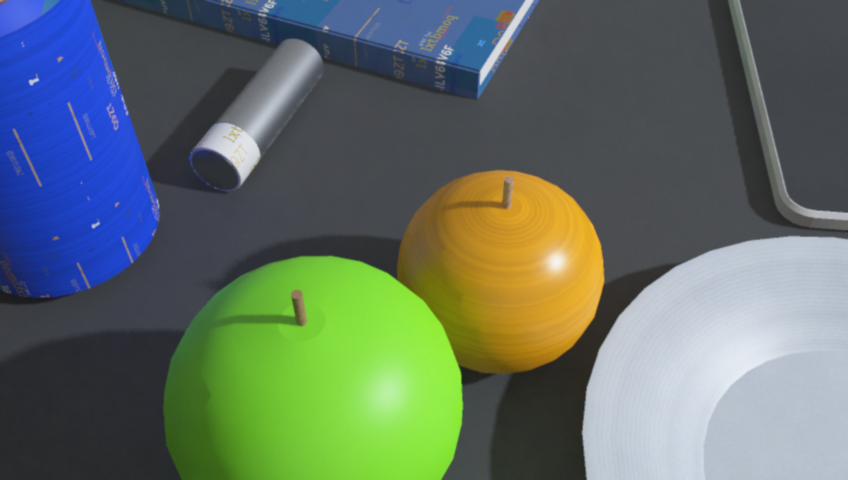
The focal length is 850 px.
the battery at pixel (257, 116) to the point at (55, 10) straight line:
4.0 inches.
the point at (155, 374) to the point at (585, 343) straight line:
5.3 inches.
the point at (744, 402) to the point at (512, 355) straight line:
2.9 inches.
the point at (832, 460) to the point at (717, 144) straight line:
5.4 inches.
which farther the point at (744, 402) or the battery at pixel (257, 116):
The battery at pixel (257, 116).
